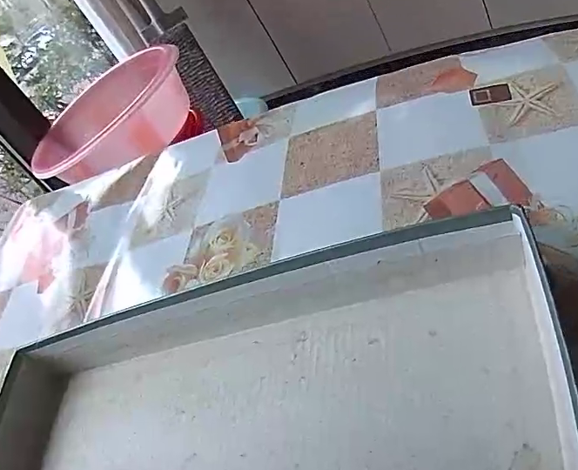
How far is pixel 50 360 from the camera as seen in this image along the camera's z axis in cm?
29.7

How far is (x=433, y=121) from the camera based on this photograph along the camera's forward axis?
315 mm

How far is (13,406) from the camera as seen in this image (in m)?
0.277

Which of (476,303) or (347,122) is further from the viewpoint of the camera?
(347,122)

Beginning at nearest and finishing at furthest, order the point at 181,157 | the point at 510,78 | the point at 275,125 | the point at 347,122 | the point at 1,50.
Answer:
the point at 510,78, the point at 347,122, the point at 275,125, the point at 181,157, the point at 1,50

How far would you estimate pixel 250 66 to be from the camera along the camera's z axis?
1513 millimetres

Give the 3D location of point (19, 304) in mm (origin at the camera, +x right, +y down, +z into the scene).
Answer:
(-218, 47, 393)

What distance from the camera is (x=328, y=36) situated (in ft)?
4.670

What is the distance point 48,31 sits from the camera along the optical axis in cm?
131.4

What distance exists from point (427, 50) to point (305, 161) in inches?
48.81

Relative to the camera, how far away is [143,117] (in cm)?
95.1

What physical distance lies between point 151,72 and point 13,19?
18.36 inches

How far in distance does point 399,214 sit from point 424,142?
5.9 cm

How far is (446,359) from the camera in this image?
20.0 cm

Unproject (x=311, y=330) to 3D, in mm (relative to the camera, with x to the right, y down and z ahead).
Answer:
(10, 43, 241)

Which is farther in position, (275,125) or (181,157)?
(181,157)

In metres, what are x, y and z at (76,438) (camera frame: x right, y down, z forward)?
(-0.120, 0.109, 0.266)

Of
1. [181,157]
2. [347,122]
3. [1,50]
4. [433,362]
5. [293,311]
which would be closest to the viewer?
[433,362]

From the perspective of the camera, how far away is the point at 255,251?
0.303 meters

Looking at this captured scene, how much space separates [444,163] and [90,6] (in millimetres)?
1376

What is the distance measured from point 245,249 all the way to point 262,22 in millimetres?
1249

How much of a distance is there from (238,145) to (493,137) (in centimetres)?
19.2

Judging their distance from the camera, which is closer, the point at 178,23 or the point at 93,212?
the point at 93,212
